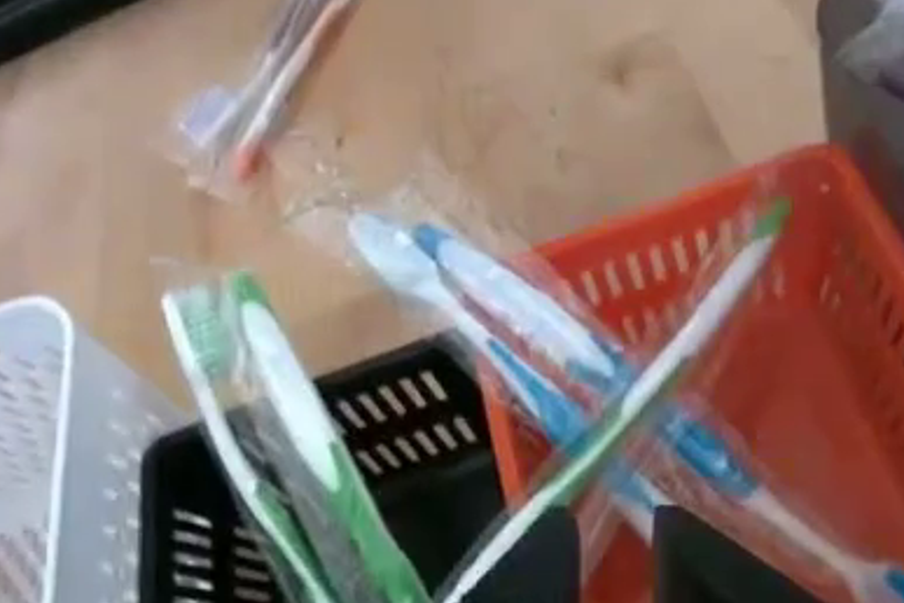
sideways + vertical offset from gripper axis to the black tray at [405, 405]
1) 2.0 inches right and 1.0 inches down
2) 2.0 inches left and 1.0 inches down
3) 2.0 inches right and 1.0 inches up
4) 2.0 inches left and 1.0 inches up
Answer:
2) 2.0 inches left and 1.0 inches down
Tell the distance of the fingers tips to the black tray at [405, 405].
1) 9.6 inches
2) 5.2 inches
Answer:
2) 5.2 inches
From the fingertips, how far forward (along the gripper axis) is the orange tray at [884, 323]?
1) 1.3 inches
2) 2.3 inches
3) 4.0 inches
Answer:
3) 4.0 inches
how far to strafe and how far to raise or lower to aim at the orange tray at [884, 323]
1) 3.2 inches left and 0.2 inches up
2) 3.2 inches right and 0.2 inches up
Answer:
2) 3.2 inches right and 0.2 inches up
